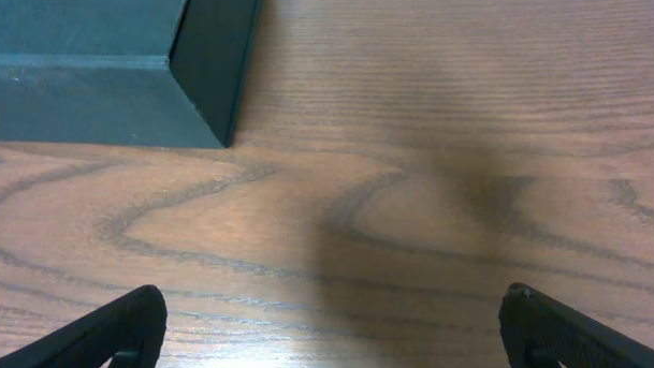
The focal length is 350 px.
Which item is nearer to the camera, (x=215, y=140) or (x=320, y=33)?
(x=215, y=140)

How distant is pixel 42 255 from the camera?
8.32 inches

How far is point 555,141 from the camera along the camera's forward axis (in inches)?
8.69

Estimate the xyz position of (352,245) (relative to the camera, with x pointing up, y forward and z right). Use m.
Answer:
(-0.036, 0.204, 0.015)

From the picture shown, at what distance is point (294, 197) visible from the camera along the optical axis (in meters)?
0.216

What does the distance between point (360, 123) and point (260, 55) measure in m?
0.095

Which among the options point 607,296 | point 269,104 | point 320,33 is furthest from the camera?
point 320,33

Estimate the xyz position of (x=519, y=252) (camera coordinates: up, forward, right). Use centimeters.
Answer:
(-3.9, 19.7, 11.0)

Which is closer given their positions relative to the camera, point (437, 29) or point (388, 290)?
point (388, 290)

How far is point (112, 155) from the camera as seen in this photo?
0.234 m

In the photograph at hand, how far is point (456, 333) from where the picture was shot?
0.603 ft

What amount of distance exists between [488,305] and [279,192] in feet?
0.444

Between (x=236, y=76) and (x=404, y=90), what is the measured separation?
11.6 cm

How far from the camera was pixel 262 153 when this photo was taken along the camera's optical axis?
22.9 centimetres

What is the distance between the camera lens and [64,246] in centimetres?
21.3

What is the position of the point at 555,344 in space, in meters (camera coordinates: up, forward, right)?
(-0.033, 0.070, 0.047)

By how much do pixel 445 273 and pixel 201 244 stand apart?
14.3cm

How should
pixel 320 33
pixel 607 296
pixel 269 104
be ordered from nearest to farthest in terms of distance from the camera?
pixel 607 296
pixel 269 104
pixel 320 33

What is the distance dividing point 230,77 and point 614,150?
0.250 meters

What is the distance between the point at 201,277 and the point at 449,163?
165 mm

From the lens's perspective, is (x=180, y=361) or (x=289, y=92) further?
(x=289, y=92)

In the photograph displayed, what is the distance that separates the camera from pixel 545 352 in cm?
7.5

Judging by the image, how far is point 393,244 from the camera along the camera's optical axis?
0.203 meters
